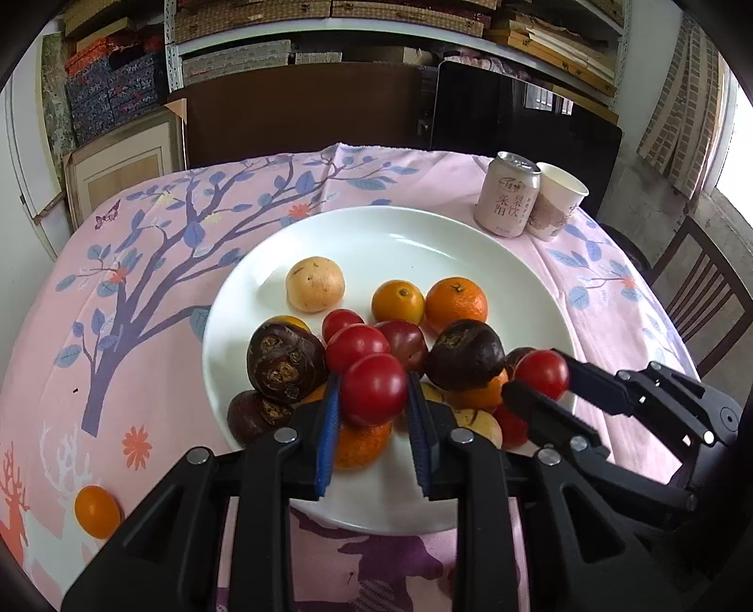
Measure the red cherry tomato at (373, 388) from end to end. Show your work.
Real span ≈ 2.9 cm
Edge pixels: (373, 354), (373, 426)
Span in the image = 426 − 354 = 72 px
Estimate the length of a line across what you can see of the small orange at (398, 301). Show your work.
Real span ≈ 3.4 cm
Edge pixels: (372, 300), (424, 303)
Span in the image = √((424 − 372)² + (303 − 300)²) = 52 px
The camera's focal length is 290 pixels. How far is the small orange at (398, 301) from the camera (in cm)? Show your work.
Depth = focal length × real span ÷ span in the image = 290 × 3.4 ÷ 52 = 19.0 cm
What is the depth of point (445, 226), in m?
0.259
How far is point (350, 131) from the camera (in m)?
0.861
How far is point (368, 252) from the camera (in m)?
0.255
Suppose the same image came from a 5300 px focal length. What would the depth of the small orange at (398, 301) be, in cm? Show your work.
Depth = focal length × real span ÷ span in the image = 5300 × 3.4 ÷ 52 = 346.5 cm
